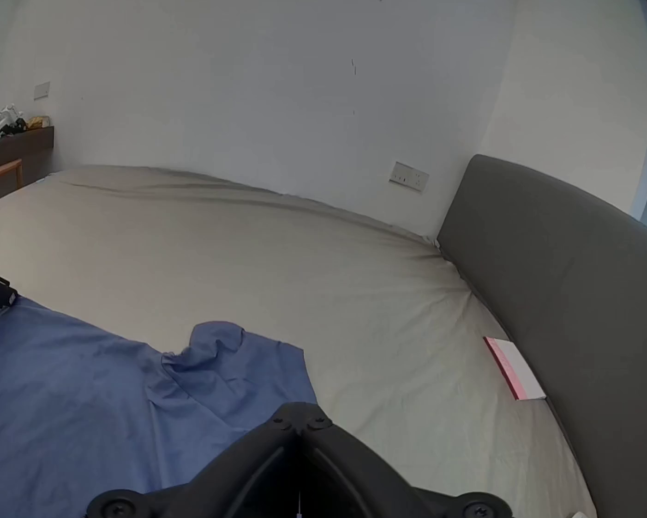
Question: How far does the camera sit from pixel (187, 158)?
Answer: ~1074 mm

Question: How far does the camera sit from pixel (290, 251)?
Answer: ~699 mm

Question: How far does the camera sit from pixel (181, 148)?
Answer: ~1048 mm

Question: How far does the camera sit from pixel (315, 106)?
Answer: ~1016 mm

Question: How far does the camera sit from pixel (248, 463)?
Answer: ~58 mm

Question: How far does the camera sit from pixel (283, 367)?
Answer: ~356 mm

